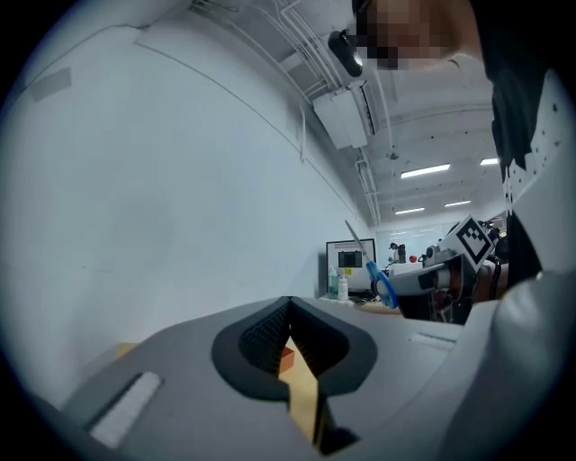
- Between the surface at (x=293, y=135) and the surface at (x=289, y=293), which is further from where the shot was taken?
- The surface at (x=293, y=135).
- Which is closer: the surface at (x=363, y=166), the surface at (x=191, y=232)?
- The surface at (x=191, y=232).
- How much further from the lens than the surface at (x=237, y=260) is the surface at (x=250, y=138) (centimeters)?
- 15.9 cm.
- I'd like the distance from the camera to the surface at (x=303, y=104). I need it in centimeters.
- 138.4 cm.
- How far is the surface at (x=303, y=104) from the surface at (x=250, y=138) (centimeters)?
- 126.0 cm.
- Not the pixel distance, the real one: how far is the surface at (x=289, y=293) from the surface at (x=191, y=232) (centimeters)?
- 71.6 cm.
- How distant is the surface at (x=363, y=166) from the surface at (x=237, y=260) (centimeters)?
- 285.1 cm.
